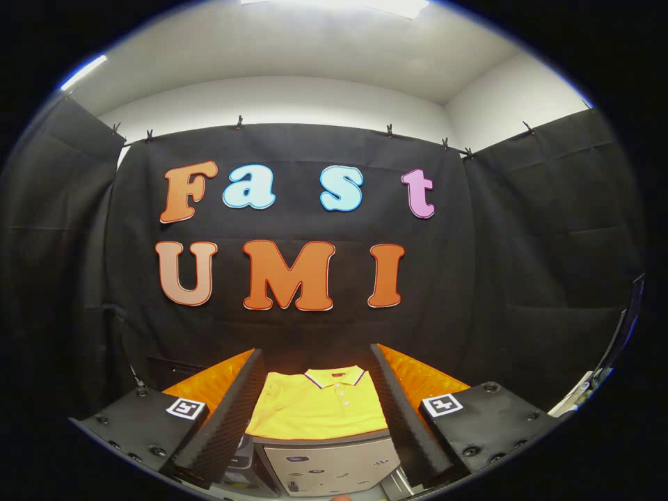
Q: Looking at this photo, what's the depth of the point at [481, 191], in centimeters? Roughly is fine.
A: 116 cm.
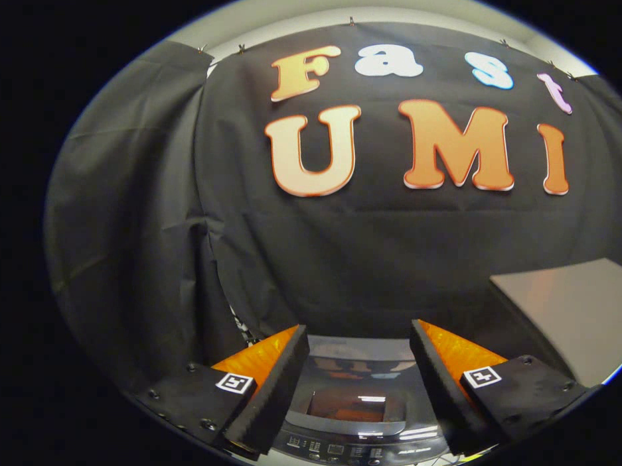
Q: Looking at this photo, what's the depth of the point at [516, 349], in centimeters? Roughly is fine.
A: 14 cm.
